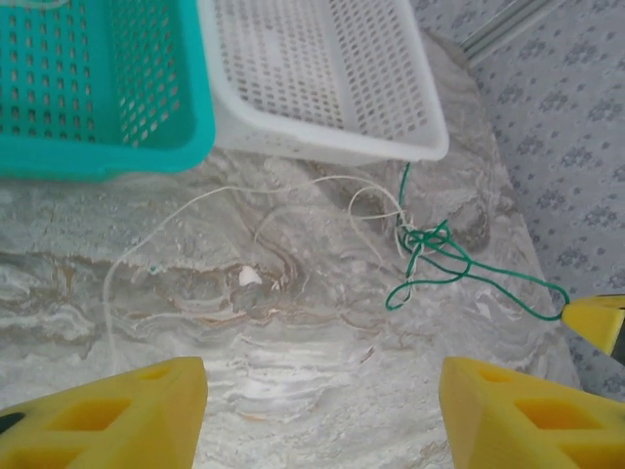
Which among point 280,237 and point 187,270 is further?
point 280,237

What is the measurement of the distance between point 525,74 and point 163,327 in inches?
31.76

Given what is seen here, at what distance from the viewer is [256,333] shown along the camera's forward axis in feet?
1.053

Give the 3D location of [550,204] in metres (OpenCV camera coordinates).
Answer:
(0.450, -0.059, 0.733)

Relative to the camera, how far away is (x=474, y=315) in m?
0.517

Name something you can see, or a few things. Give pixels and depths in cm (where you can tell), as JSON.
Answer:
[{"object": "whitish cable", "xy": [196, 200]}, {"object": "marble table", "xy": [293, 332], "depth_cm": 34.3}, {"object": "teal basket", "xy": [98, 147], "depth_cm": 18.6}]

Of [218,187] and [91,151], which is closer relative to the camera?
[91,151]

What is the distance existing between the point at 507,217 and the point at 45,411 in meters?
0.711

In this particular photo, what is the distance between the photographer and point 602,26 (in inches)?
25.77

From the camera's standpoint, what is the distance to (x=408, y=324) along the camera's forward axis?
0.434m

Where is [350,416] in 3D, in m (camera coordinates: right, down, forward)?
(0.030, 0.167, 0.351)

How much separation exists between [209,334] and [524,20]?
0.824 m

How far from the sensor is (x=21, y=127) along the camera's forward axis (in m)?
0.259

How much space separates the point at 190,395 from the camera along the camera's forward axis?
85mm

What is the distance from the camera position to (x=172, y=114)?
24.1cm

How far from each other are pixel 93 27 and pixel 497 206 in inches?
24.19

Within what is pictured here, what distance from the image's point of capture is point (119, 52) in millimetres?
298

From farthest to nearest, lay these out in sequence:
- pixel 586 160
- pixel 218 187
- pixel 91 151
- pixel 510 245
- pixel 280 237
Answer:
pixel 586 160, pixel 510 245, pixel 280 237, pixel 218 187, pixel 91 151
